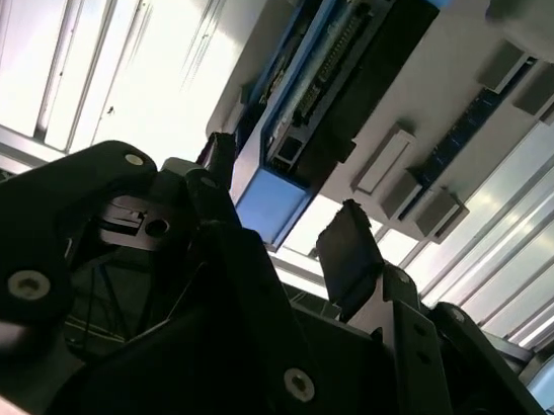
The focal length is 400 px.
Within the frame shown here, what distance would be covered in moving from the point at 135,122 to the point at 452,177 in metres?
0.241

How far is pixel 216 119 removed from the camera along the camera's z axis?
0.282m

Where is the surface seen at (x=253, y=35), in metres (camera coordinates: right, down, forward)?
(-0.015, -0.110, 0.258)

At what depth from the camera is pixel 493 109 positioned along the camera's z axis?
26.1 centimetres

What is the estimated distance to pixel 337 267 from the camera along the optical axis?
0.137 m

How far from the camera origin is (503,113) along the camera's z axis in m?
0.289

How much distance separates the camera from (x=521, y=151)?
1.032 feet

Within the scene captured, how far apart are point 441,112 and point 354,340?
9.38 inches

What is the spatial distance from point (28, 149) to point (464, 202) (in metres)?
0.341

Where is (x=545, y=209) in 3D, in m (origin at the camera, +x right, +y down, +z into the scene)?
(0.223, 0.001, 0.343)

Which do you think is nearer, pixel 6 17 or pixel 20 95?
pixel 6 17

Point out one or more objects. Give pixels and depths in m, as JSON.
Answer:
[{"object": "ribbed counter", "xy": [148, 62], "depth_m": 0.265}]

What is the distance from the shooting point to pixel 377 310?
107 millimetres

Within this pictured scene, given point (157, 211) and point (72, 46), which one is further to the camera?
point (72, 46)

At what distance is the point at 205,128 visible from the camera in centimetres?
29.0

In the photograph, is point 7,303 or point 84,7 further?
point 84,7

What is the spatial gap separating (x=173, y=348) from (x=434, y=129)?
0.270 metres

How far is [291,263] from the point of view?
1.184 feet
